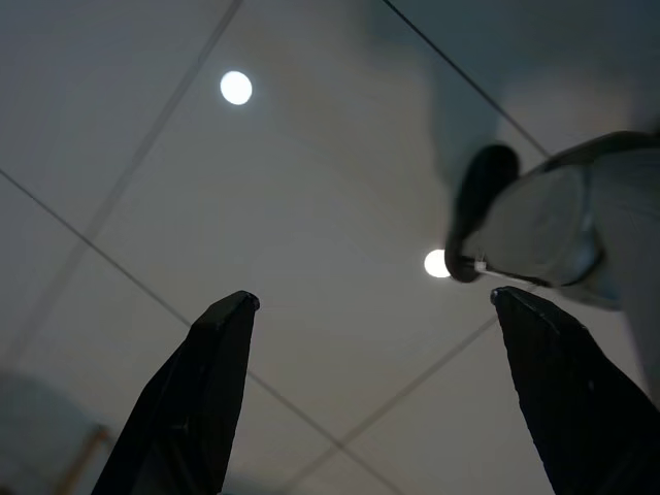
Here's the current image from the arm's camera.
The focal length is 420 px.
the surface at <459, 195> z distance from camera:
60.0 cm
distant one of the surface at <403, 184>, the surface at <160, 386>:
The surface at <403, 184>
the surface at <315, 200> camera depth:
63.2 cm
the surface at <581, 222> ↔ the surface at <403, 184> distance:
39.4 cm
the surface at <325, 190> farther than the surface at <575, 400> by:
55.2 cm
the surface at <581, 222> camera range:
22.5 cm
